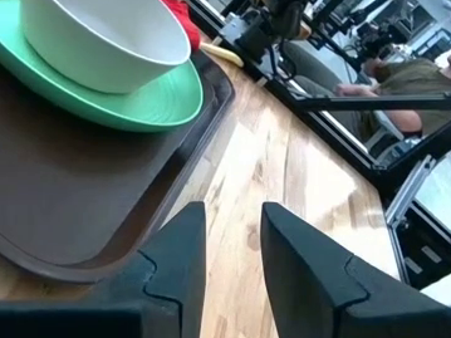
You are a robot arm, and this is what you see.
* **lateral correction for the white bowl located at (98, 15):** left
* **axial distance tip to the white bowl located at (98, 15):** 37.0 centimeters
